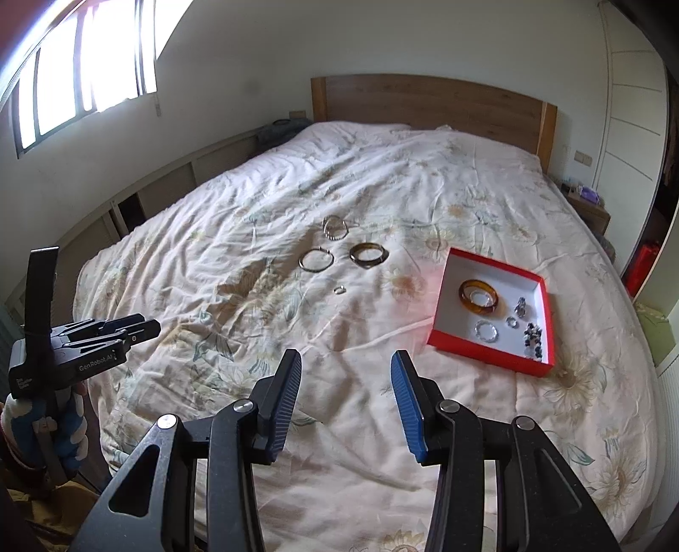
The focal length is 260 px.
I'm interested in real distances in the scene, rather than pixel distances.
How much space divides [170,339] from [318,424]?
0.875 ft

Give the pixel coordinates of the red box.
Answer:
(441, 312)

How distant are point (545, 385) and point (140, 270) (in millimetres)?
865

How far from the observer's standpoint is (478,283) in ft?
1.429

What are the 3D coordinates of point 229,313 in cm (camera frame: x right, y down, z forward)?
(-19.9, 4.0, 41.5)

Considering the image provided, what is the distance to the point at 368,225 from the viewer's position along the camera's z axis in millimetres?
609

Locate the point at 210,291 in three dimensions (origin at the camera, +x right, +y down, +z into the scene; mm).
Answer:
(-251, 4, 439)

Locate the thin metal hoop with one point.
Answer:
[316,260]

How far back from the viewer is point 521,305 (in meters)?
0.391

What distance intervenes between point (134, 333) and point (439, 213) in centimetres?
69.8

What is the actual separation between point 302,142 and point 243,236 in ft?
3.785

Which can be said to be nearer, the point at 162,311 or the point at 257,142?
the point at 162,311

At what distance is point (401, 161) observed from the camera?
3.367ft

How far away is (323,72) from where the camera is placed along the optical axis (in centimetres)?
154.4

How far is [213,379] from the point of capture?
12.25 inches

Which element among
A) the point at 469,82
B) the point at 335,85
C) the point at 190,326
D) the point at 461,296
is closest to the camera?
the point at 190,326

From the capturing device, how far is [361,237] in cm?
57.6

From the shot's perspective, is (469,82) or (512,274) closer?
(512,274)

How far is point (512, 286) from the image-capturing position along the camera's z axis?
17.18 inches
